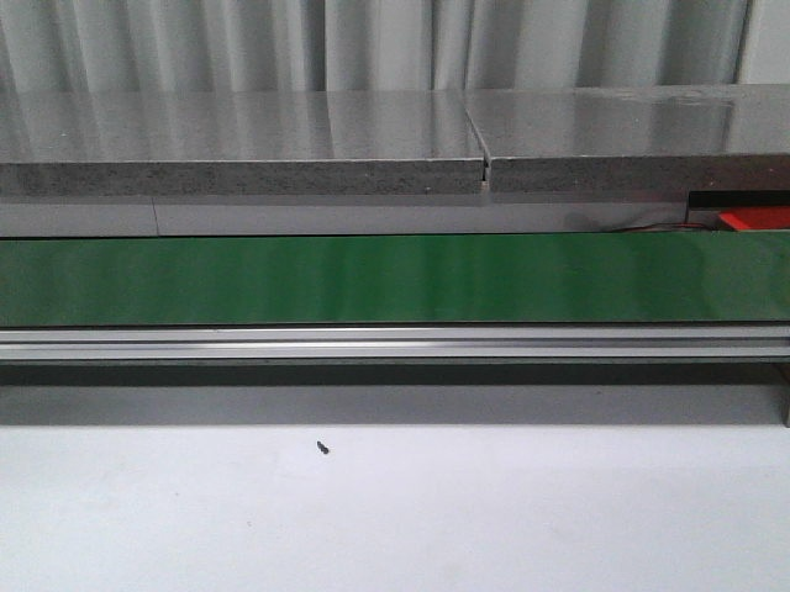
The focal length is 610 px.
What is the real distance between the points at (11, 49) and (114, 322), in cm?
121.6
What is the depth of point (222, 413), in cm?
39.5
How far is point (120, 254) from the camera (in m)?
0.47
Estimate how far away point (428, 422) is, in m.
0.38
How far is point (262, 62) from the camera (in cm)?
128.7
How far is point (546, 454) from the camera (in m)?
0.35
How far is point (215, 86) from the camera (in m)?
1.33
